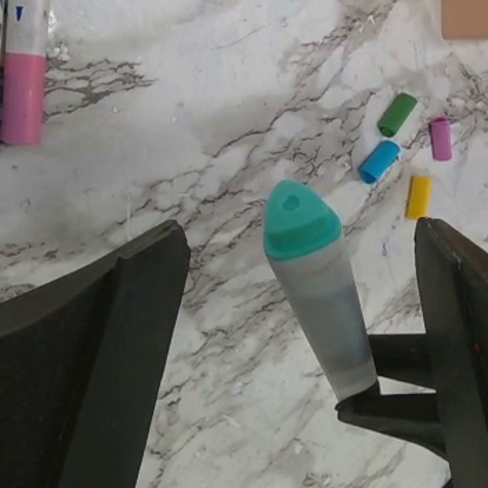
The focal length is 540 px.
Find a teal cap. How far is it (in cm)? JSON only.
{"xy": [302, 221], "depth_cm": 8.3}
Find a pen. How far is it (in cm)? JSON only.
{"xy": [333, 324], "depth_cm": 10.9}
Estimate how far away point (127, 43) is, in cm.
21.5
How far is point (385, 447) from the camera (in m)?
0.392
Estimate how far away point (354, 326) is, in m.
0.116
